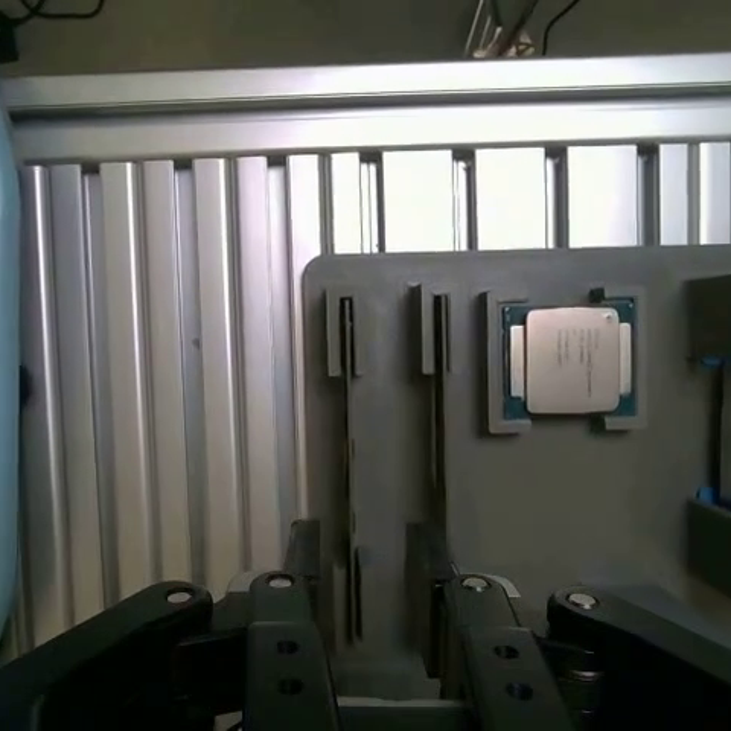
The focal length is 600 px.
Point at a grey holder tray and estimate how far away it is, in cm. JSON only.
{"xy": [555, 503], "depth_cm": 25.7}
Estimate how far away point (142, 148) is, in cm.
26.0
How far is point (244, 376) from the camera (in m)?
0.265
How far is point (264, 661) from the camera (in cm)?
8.2
